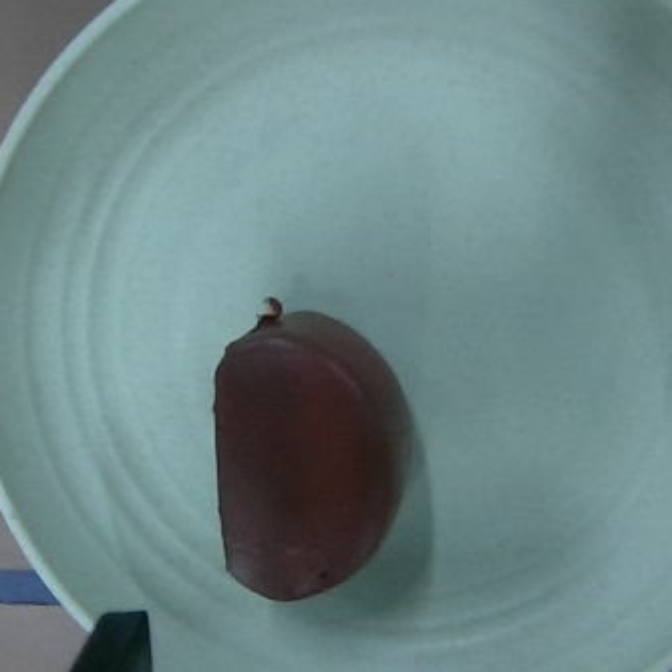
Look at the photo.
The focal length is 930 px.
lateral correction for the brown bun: left 2.3 centimetres
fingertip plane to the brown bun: 3.9 centimetres
